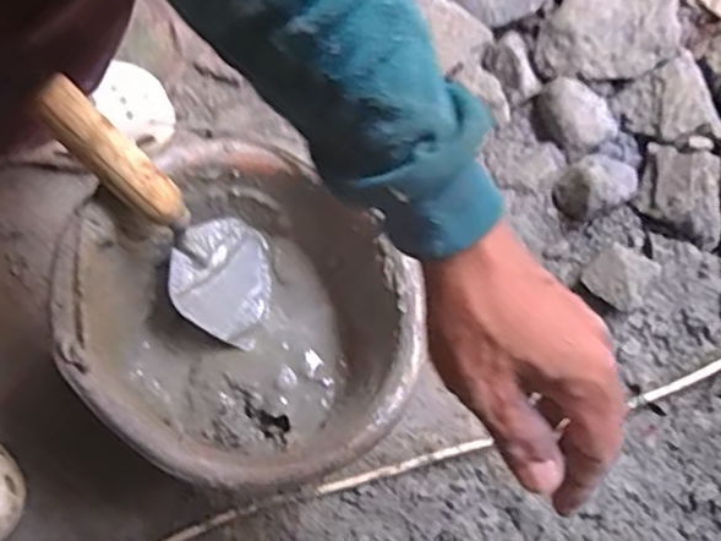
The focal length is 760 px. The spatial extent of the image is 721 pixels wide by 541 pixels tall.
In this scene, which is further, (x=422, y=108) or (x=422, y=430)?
(x=422, y=430)

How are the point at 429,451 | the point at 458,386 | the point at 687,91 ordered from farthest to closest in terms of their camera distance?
the point at 687,91 → the point at 429,451 → the point at 458,386

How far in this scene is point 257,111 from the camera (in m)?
0.759

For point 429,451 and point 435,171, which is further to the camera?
point 429,451

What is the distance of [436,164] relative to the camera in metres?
0.300

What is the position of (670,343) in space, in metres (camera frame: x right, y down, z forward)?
(0.276, 0.065, 0.689)

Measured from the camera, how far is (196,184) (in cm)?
56.7

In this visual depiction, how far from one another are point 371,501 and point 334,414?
104 mm

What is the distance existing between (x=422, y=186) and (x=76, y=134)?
0.278 m

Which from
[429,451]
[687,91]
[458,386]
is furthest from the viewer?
[687,91]

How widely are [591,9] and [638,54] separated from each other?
0.063 metres

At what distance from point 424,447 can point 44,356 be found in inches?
13.32

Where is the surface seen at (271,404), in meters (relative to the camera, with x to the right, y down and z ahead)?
(-0.070, 0.105, 0.591)

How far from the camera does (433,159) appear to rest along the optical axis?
11.78 inches

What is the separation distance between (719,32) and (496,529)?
0.512 m

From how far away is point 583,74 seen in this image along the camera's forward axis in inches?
29.35

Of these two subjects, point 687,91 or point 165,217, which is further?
point 687,91

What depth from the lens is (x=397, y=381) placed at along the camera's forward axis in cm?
50.1

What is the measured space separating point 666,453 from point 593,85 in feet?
1.154

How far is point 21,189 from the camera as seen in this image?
68.1 cm

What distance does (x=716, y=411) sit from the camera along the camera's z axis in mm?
671

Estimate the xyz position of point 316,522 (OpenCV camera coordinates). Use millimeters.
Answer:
(-37, 210, 630)

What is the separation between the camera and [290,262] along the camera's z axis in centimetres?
61.7
